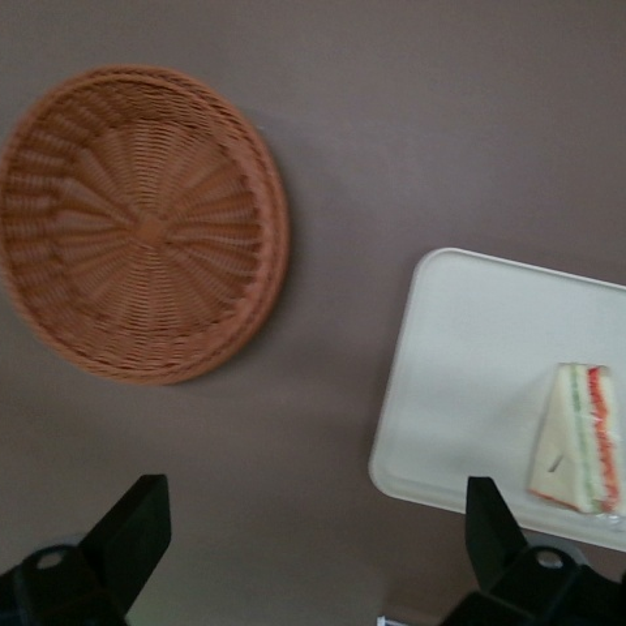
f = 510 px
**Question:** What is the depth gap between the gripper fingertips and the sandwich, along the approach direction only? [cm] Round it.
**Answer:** That'd be 27 centimetres.

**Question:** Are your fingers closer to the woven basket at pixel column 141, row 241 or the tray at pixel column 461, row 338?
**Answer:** Looks like the tray.

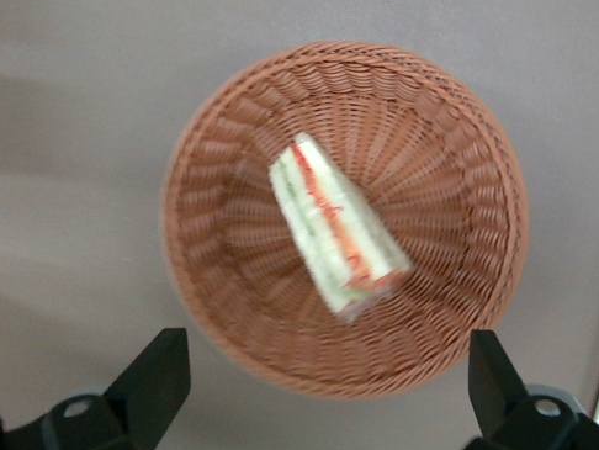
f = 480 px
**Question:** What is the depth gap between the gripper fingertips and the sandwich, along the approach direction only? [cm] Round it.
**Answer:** That'd be 17 centimetres.

